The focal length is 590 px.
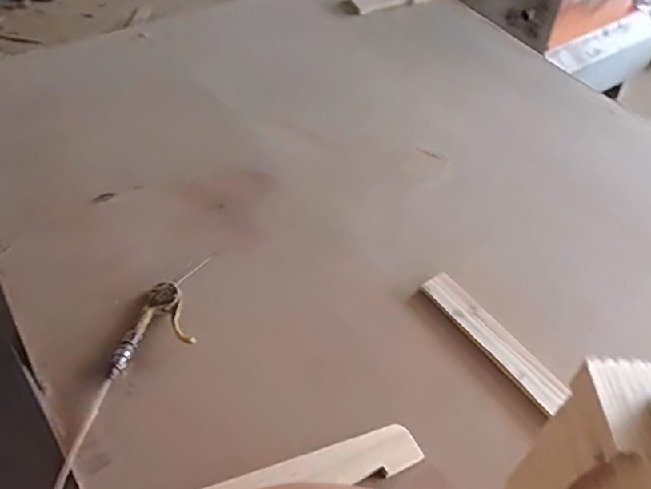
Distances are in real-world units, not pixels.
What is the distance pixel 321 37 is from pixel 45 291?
946 millimetres

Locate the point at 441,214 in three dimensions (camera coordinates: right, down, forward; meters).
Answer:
(0.213, -0.054, 1.095)

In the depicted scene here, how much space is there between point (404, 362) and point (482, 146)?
21.64 inches

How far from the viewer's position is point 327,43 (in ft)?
4.849

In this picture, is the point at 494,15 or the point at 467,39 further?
the point at 494,15

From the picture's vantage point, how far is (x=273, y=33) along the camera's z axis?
1.438 m

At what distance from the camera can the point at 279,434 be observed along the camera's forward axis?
0.892 m

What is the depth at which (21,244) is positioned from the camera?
0.891 metres

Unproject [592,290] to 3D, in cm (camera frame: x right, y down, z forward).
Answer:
(45.0, 7.8, 100.8)

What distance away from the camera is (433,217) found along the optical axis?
3.570ft

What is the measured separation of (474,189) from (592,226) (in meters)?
0.219

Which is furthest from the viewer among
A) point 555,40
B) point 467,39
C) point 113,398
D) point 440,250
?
point 555,40

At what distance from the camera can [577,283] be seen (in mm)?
1017

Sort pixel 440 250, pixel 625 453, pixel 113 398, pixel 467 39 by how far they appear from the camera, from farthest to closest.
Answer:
pixel 467 39 → pixel 440 250 → pixel 113 398 → pixel 625 453

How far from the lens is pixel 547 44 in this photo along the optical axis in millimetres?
1987

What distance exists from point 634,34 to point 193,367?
86.15 inches

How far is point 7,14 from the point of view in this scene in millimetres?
2159

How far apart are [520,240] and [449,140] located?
11.69 inches

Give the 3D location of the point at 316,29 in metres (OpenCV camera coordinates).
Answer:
(-0.023, -0.544, 1.495)

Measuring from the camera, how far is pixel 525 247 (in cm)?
105.9

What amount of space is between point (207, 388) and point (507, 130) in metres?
0.873

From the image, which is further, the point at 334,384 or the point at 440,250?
the point at 440,250

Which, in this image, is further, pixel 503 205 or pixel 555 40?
pixel 555 40
